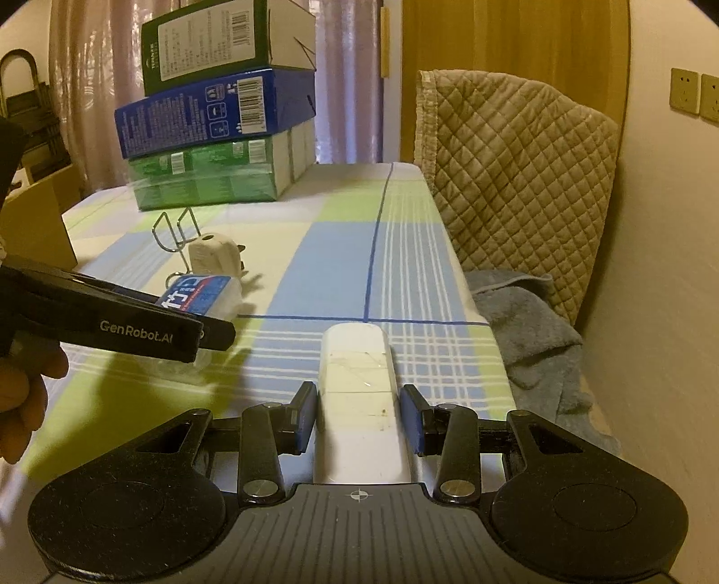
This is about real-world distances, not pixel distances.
The distance of point (575,221) from point (194,216) is about 672 millimeters.
Of the pair point (439,142) and point (194,216), the one farther out is point (439,142).
From the lens, point (575,221) is about 547 millimeters away.
